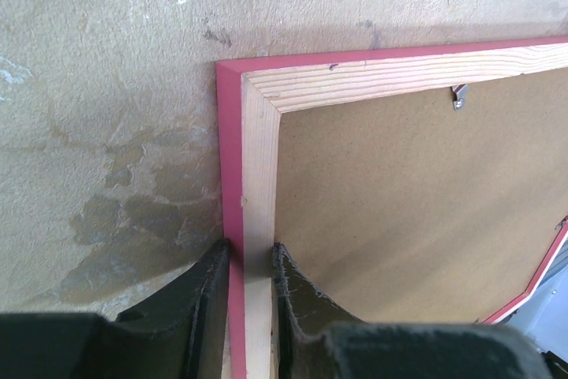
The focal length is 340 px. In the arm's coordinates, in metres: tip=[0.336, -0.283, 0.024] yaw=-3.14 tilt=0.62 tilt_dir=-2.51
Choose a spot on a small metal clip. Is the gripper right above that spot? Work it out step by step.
Small metal clip: at (460, 88)
Going straight down, the gripper lands at: (244, 240)
Gap right in the picture ~ 0.112 m
Gap up in the picture ~ 0.060 m
Picture right, in the arm's axes = (cos(yaw), sin(yaw)) = (cos(-3.14), sin(-3.14)) = (-1.000, -0.002)
Picture up, in the arm's axes = (-sin(yaw), cos(yaw)) = (0.002, -1.000)
Move = gap right * picture right + gap up * picture up = 0.112 * (-1.000, -0.002) + 0.060 * (0.002, -1.000) = (-0.112, -0.060) m
New position = tip + move = (0.336, -0.283) + (-0.112, -0.060) = (0.224, -0.343) m
Length of the move = sqrt((-0.112)**2 + (-0.060)**2) = 0.127 m
Lined up (within 0.02 m)? 0.127 >= 0.02, so no
